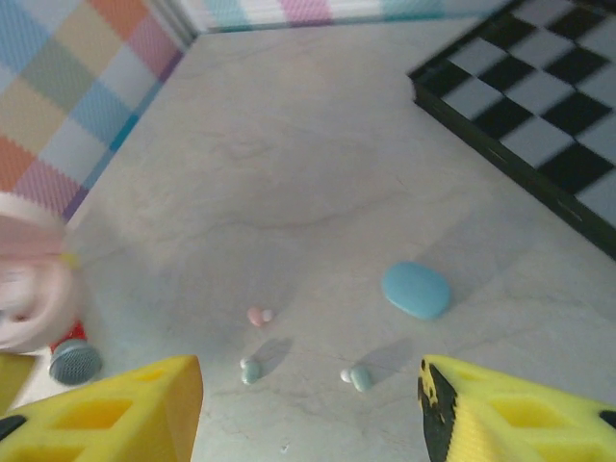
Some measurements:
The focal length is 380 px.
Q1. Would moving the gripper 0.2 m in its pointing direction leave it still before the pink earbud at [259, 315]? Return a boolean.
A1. true

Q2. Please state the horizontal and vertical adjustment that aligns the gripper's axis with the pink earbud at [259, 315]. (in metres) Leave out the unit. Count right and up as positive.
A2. [-0.048, -0.177]

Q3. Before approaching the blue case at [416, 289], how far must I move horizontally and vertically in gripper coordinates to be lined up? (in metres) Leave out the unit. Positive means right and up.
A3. [0.094, -0.113]

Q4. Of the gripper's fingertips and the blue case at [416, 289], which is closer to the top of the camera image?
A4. the blue case at [416, 289]

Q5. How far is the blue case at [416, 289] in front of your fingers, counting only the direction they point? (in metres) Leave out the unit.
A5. 0.200

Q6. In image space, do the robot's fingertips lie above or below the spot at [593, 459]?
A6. above

